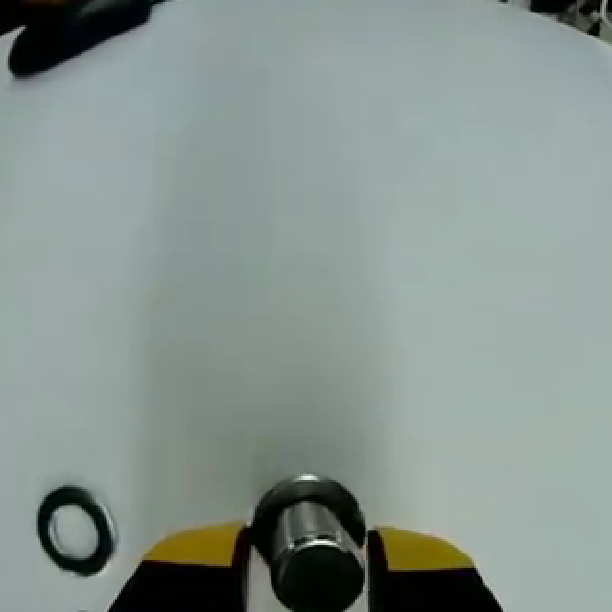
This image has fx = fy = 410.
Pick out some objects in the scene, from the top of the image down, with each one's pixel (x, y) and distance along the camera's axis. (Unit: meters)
- black rubber ring: [330, 494], 0.128 m
- black rubber ring: [81, 497], 0.131 m

